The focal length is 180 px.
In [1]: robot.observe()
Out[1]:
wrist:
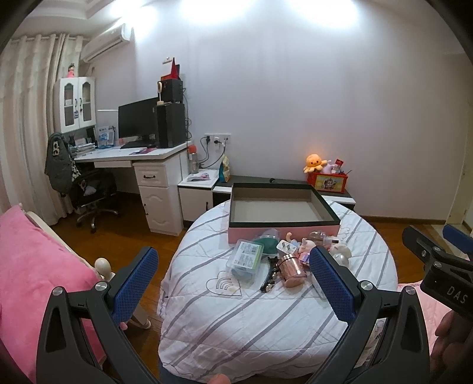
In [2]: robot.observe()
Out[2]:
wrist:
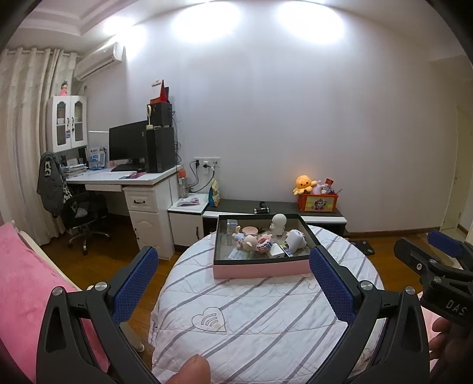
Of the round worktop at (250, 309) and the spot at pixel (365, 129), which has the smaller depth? round worktop at (250, 309)
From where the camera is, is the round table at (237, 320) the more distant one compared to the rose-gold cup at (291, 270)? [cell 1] No
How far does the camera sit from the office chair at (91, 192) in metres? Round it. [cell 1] 1.4
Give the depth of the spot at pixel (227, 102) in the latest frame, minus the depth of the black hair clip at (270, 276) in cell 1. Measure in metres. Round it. 1.1
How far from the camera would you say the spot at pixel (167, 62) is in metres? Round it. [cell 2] 1.4
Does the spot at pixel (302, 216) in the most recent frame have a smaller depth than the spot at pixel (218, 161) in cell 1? Yes
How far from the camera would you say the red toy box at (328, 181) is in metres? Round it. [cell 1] 1.4
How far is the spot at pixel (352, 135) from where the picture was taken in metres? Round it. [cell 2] 1.4
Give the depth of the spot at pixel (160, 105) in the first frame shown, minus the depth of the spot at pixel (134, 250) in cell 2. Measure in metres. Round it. -0.3
